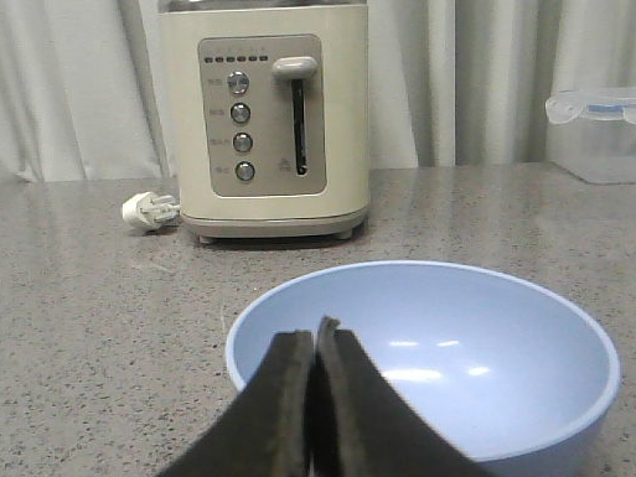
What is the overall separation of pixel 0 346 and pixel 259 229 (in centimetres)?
18.4

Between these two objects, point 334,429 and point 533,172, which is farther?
point 533,172

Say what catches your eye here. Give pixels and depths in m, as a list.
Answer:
- cream toaster (268, 109): 0.416 m
- plug (148, 212): 0.494 m
- blue bowl (448, 357): 0.273 m

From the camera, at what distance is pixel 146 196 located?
50.2cm

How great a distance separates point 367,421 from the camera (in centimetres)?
8.2

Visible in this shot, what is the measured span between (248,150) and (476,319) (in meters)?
0.220

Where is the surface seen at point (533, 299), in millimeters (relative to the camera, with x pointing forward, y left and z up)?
(251, -88, -25)

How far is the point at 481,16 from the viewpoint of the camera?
66.8 cm

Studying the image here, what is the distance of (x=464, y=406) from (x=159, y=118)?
1.726 feet

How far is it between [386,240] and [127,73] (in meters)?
0.373

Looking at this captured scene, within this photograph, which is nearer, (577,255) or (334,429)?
(334,429)

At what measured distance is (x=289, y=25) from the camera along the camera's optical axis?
39.7 cm

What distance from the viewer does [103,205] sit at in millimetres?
596

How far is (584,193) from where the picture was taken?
562mm

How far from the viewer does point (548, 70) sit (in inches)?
27.28

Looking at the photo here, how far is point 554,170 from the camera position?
647 millimetres

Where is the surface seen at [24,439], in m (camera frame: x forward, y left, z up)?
(0.262, 0.125, -0.086)

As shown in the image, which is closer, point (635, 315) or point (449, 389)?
point (449, 389)
